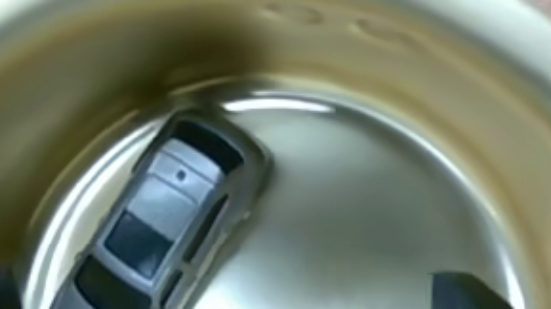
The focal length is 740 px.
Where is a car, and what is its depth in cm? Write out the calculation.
Position in the image: (128, 290)
Edge pixels: (105, 218), (205, 281)
Size in pixels = √((205 - 105)² + (281 - 218)²) = 118 px
Physical size ≈ 2.9 cm
Distance from the camera = focal length × physical size / size in pixels = 740 × 2.9 / 118 = 18.2 cm
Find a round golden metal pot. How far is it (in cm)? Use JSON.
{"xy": [443, 130], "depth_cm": 17.1}
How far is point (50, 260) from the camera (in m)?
0.18
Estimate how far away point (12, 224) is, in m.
0.17
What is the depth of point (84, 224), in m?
0.18
